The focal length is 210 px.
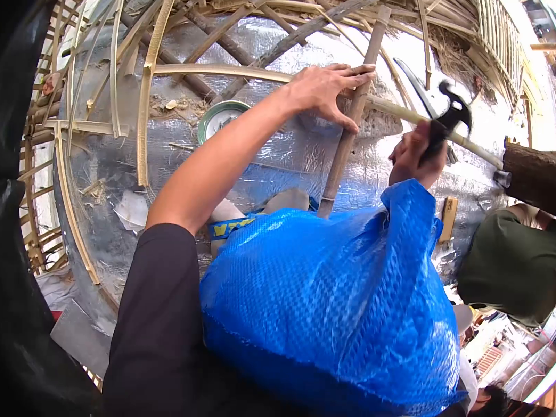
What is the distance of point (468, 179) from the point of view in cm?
53.4

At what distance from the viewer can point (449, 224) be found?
561 millimetres

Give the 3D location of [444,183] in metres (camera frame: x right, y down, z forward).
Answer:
(0.530, -0.080, 0.527)

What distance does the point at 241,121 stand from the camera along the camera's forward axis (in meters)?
0.27

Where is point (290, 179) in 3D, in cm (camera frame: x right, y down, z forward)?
(2.8, -6.4, 47.4)

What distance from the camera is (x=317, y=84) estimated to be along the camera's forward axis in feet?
0.99

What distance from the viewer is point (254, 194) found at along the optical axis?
47.3 centimetres

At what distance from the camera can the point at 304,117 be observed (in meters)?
0.41

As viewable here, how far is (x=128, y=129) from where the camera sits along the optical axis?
0.35m

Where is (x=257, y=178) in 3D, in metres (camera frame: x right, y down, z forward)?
(-0.045, -0.064, 0.463)

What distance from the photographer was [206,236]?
476mm

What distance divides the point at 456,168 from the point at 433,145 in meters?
0.52

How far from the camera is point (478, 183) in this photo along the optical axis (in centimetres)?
54.4
